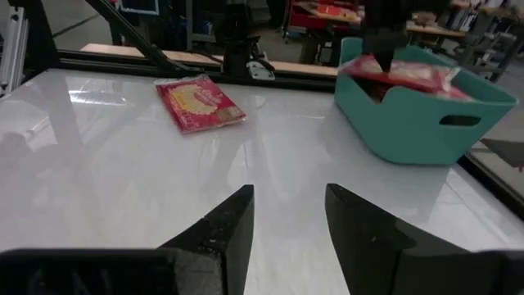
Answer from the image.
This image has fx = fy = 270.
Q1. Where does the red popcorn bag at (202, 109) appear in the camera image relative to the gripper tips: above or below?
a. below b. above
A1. b. above

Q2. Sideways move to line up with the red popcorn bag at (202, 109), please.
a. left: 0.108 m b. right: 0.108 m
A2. a. left: 0.108 m

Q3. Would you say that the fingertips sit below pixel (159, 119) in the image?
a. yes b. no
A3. a. yes

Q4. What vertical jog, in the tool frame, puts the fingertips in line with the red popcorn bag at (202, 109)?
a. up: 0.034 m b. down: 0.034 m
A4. b. down: 0.034 m

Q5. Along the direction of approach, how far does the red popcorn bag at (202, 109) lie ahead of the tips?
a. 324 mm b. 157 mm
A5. a. 324 mm

